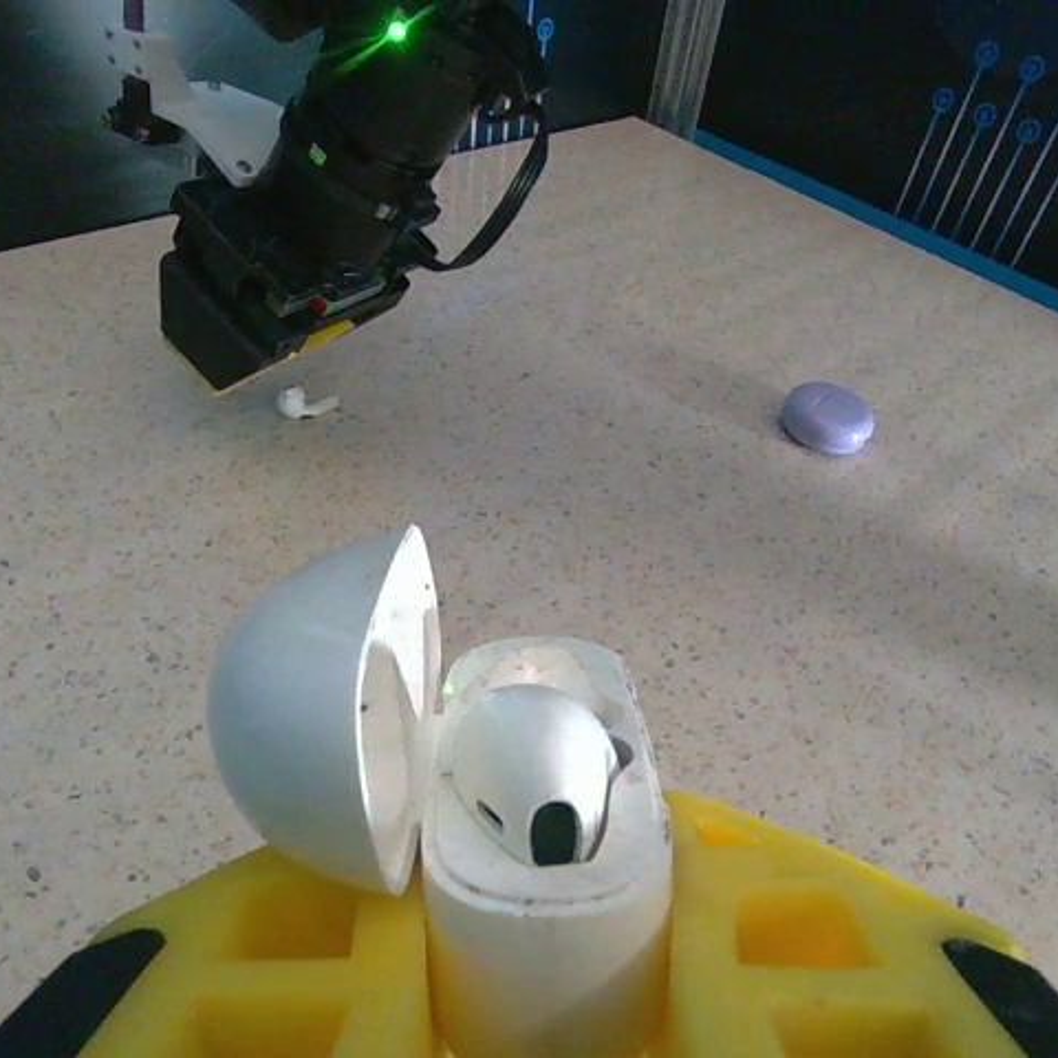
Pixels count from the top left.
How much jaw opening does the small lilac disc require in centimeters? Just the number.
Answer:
5.0
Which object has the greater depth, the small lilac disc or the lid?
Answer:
small lilac disc
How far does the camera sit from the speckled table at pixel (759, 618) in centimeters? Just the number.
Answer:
37.6
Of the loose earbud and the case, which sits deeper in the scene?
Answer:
loose earbud
